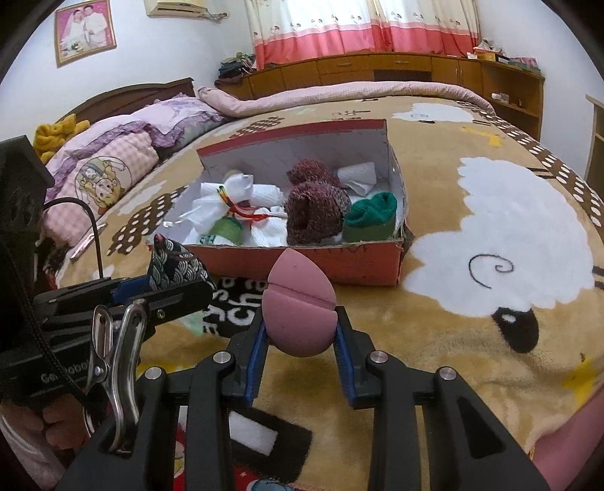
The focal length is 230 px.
**Checking: how far is the surface at 244,354 from my camera right now? Use mm.**
80 mm

**Checking: how far is the surface at 255,116 from my camera right now? Use mm.**
1052 mm

**Checking: how far is the surface at 410,126 from my camera right now? Use mm.**
466 mm

